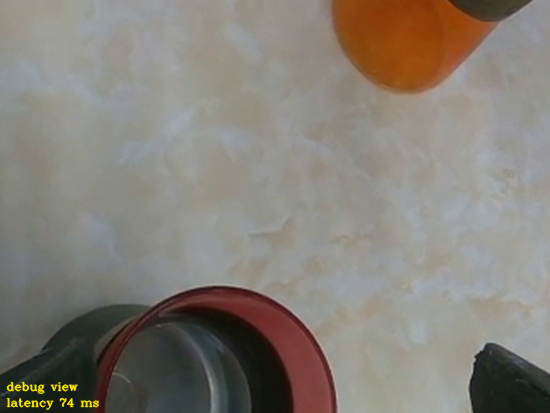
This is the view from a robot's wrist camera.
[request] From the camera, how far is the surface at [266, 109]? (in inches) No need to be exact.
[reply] 14in.
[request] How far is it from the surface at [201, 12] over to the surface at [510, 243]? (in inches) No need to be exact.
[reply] 9in.
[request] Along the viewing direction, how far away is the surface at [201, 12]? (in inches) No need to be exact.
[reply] 14in.
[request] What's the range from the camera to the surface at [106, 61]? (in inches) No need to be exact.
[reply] 13in.
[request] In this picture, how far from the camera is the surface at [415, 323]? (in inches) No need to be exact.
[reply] 15in.
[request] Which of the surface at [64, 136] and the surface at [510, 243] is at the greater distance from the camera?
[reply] The surface at [510, 243].
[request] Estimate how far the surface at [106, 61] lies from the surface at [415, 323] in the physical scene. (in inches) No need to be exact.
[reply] 9in.
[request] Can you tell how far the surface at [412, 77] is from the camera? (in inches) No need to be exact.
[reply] 16in.
